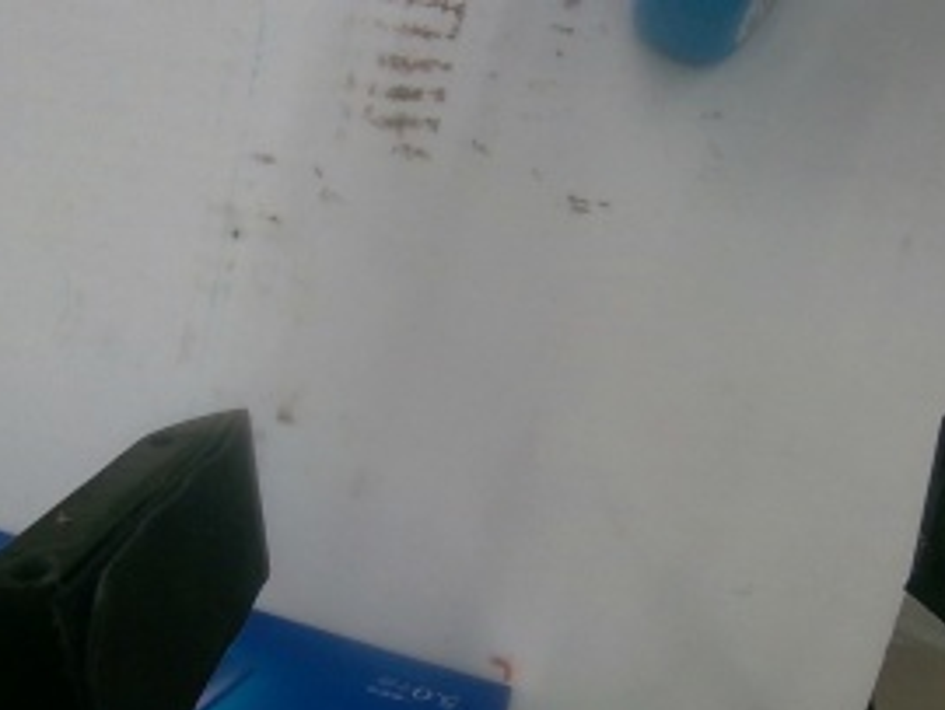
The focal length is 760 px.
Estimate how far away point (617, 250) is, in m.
0.291
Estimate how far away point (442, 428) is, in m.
0.304
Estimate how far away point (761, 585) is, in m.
0.298
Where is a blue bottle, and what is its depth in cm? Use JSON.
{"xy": [708, 36], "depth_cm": 26.6}
